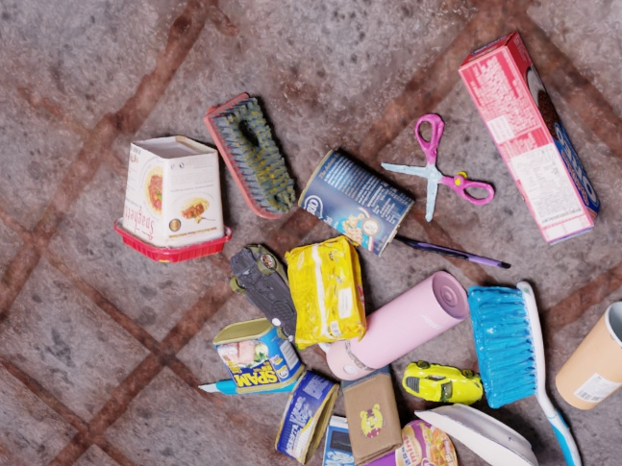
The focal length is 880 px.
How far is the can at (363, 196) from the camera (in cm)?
98.9
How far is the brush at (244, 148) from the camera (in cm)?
102.0
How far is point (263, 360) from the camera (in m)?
1.16
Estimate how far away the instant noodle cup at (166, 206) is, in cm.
104.7
